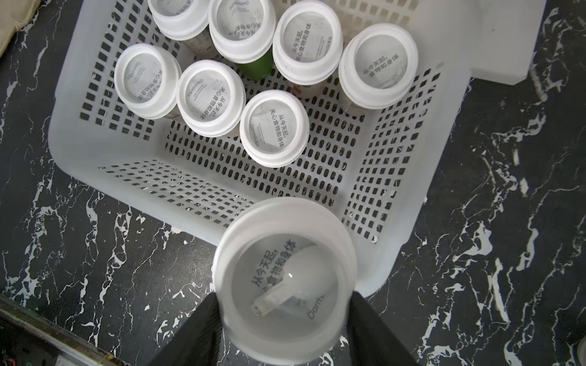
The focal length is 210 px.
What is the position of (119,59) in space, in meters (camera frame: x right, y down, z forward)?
(-0.176, -0.126, 0.220)

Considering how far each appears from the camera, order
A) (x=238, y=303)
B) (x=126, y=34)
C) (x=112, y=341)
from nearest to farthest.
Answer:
(x=238, y=303)
(x=126, y=34)
(x=112, y=341)

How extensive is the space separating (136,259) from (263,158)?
0.865 feet

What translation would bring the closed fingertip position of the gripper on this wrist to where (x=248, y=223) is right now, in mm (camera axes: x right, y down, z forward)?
(-17, -34, 0)

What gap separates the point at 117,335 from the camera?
31.3 centimetres

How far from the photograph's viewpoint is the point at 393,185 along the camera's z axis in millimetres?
188

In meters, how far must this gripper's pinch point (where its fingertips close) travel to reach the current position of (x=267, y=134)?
0.16

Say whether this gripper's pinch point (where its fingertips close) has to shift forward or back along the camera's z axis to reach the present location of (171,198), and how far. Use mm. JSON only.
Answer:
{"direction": "forward", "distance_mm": 111}

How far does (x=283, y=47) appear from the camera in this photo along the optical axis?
20.4cm

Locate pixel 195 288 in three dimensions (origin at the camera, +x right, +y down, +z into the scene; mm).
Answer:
(-129, 141, 300)

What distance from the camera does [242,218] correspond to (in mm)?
98

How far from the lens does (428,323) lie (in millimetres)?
266

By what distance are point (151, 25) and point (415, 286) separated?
0.45 m

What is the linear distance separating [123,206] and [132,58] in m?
0.20

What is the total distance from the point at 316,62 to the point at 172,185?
197 mm

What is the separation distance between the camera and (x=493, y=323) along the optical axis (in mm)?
257

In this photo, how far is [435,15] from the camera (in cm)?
18.2

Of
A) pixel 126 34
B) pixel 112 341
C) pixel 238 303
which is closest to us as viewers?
pixel 238 303

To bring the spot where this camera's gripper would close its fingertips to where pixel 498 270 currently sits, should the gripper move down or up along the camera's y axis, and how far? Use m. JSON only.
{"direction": "down", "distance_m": 0.049}

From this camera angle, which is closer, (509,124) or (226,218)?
(226,218)

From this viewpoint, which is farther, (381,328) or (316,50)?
(316,50)

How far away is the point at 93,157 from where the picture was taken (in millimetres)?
220

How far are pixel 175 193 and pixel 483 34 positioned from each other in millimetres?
400

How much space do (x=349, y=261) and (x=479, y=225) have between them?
0.28 meters

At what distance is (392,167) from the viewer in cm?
20.0

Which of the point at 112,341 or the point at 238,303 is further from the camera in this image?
the point at 112,341

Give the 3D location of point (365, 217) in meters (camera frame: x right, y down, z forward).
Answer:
(0.085, 0.031, 0.212)
